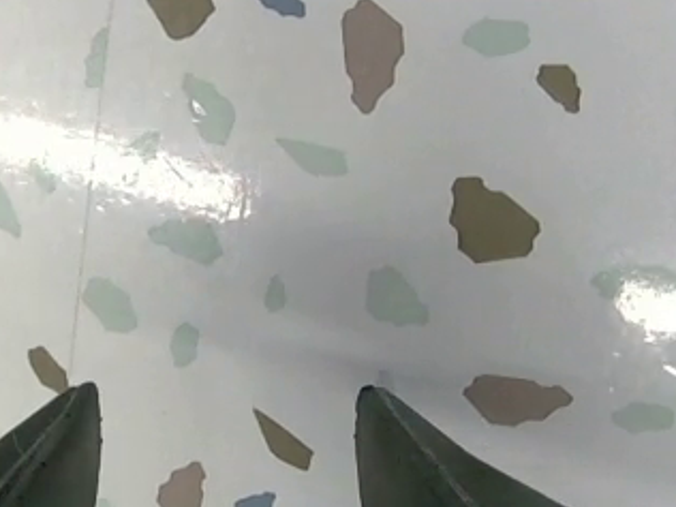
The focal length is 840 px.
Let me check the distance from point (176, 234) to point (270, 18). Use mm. Approximately 50 mm.
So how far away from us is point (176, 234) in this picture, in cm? Approximately 18.5 cm.
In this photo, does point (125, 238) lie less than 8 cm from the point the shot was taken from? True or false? False.
